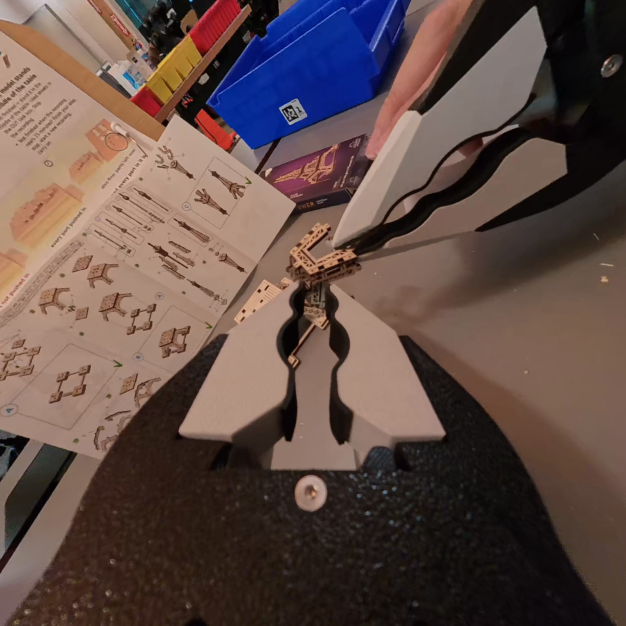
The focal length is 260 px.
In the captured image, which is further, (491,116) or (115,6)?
(115,6)

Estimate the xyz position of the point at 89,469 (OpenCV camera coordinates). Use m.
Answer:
(-0.264, 0.185, 0.310)

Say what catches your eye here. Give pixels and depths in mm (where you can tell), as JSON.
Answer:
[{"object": "blue bin", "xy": [305, 78], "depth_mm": 367}, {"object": "flat wooden parts sheet", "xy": [257, 301]}, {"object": "purple box", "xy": [321, 172], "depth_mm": 315}]

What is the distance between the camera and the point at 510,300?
0.164 m

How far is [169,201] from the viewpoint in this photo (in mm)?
301

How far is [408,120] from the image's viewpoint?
0.102m

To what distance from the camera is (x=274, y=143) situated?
0.483 m

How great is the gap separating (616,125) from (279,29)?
24.62 inches

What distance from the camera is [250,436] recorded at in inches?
2.57

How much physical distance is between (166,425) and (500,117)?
154mm

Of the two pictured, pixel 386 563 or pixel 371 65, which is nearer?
pixel 386 563

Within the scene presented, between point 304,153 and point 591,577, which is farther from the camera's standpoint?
point 304,153

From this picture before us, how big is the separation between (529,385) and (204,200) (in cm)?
34.1

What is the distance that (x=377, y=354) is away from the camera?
3.48 inches

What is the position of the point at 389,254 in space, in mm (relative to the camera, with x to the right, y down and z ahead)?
(40, -30, 136)

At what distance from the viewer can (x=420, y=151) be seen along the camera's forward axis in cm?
10.6

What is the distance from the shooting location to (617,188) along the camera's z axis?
16.2 centimetres

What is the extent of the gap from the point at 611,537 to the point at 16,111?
0.538 meters
